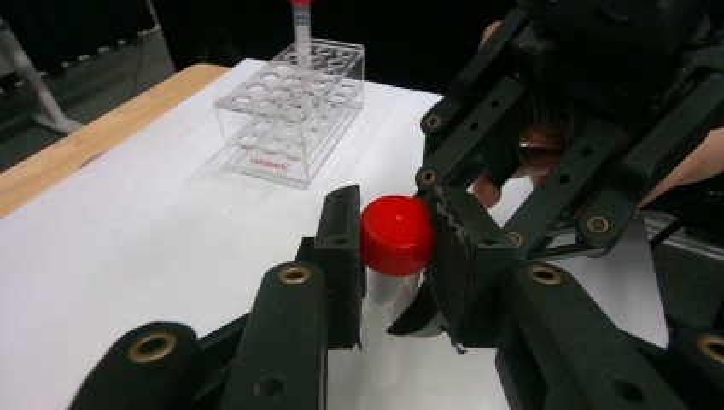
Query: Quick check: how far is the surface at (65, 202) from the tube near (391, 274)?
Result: 356 mm.
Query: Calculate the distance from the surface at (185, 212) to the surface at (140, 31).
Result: 2449 mm.
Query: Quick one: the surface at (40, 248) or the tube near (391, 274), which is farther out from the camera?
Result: The surface at (40, 248).
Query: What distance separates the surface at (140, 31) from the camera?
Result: 2196 mm.
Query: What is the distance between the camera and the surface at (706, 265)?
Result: 1059 mm.
